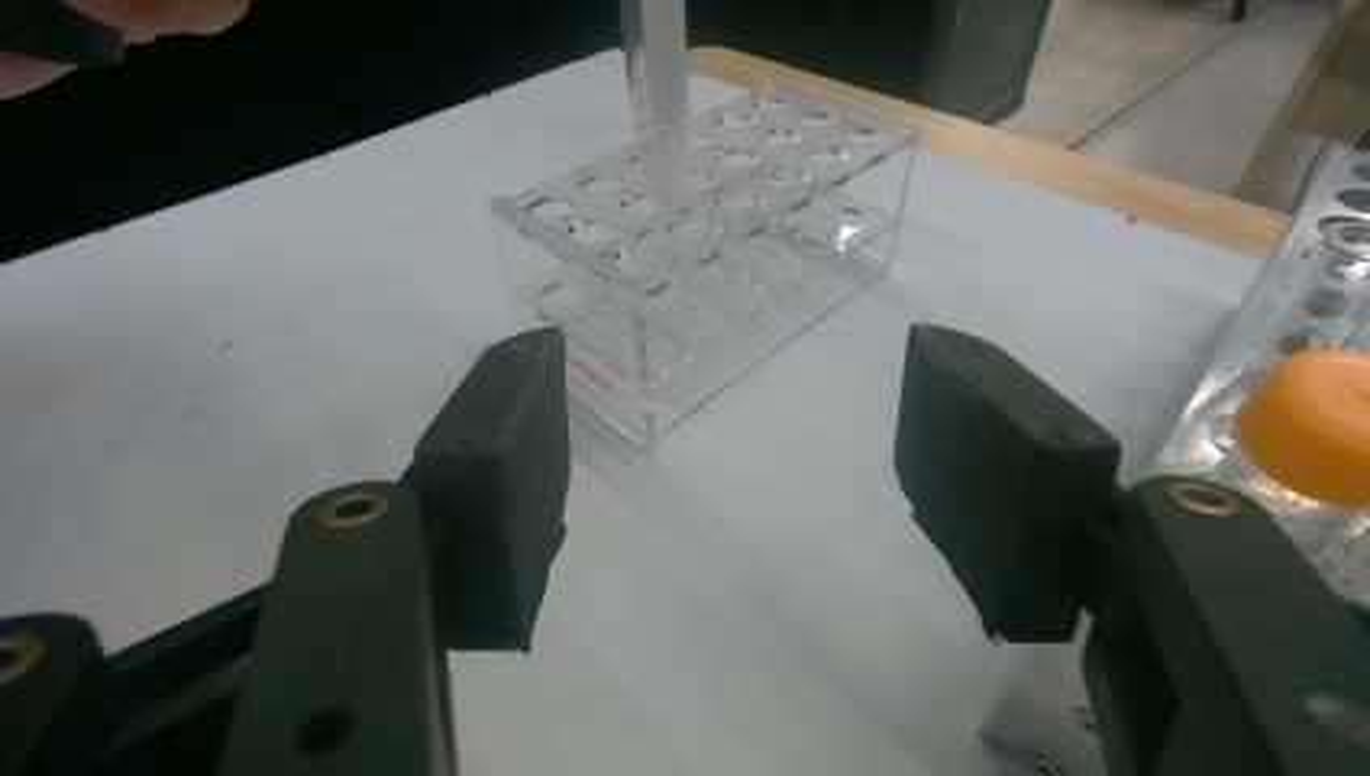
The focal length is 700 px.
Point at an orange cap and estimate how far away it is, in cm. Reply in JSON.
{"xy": [1300, 425], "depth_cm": 9.4}
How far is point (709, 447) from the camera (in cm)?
25.9
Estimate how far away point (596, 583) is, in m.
0.22
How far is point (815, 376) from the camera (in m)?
0.28
